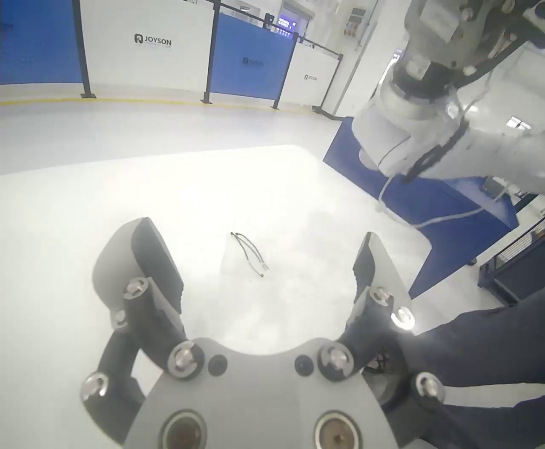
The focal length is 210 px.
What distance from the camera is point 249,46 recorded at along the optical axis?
294.8 cm

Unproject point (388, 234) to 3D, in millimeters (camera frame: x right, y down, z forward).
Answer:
(347, 27, 562)

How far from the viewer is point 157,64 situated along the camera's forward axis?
2.443 meters

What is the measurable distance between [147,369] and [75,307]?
122mm

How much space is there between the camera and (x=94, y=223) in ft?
1.089

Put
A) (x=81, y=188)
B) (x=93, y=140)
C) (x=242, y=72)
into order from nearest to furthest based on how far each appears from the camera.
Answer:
(x=81, y=188), (x=93, y=140), (x=242, y=72)

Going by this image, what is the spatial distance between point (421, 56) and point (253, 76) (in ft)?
12.775

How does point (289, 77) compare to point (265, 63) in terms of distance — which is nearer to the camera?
point (265, 63)

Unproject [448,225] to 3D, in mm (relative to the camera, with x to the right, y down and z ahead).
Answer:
(571, 1, 608)

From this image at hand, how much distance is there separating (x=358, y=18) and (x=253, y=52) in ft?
8.085

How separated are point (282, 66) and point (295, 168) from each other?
3.838 metres

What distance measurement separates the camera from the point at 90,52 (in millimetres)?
1960

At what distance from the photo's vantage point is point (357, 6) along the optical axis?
11.643 ft

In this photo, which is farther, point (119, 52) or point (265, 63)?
point (265, 63)

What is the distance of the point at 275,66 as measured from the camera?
3.408 m

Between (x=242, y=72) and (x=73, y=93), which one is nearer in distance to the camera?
(x=73, y=93)

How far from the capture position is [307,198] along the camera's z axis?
56.7 centimetres

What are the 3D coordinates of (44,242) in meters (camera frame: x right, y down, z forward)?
(-0.328, 0.027, 0.283)

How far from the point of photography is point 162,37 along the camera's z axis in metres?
2.264

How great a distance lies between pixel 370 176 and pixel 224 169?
1.758 ft

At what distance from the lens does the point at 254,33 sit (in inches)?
112.83

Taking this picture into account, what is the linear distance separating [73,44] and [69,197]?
9.186 feet

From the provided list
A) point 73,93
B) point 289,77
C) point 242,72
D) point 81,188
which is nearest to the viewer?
point 81,188
